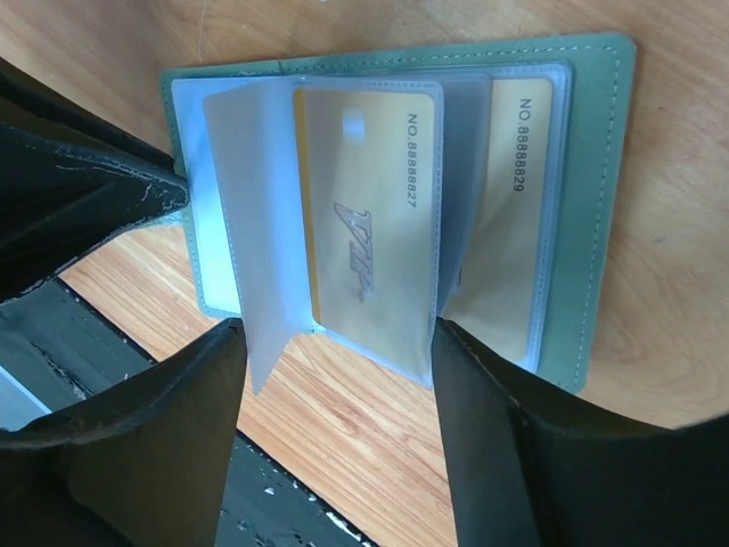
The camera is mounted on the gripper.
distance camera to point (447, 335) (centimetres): 12.6
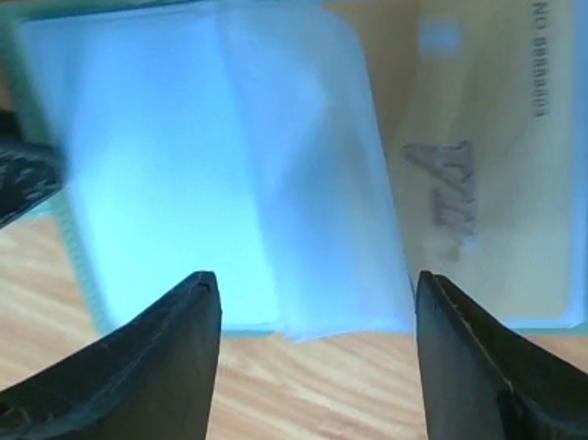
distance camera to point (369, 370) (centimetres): 20.5
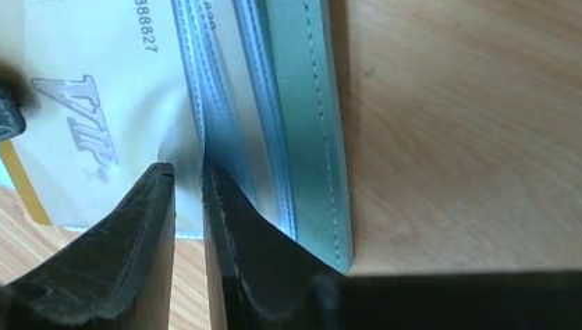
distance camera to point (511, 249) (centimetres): 12.9
